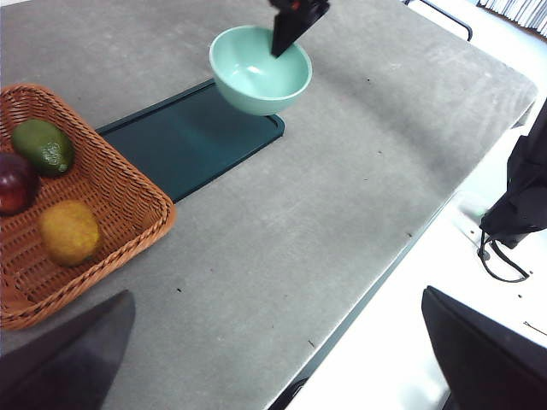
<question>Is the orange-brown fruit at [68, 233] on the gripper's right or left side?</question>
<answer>left</answer>
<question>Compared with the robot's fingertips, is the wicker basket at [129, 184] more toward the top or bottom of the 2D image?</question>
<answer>top</answer>
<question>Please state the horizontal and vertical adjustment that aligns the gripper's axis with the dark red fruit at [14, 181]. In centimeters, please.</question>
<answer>left by 28.2, down by 5.0</answer>
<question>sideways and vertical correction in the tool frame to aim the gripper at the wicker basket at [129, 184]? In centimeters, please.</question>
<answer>left by 17.3, down by 6.2</answer>
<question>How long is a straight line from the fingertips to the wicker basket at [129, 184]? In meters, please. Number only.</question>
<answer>0.370</answer>
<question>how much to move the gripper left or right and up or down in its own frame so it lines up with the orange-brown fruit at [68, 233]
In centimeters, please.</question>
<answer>left by 21.4, down by 9.4</answer>
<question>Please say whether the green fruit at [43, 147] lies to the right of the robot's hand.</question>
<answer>no</answer>
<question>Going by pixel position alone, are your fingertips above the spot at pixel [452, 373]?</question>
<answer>yes</answer>
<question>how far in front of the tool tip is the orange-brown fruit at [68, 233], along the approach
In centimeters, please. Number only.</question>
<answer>25.4</answer>
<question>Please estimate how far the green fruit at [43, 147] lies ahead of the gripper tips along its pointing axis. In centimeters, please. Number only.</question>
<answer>33.7</answer>
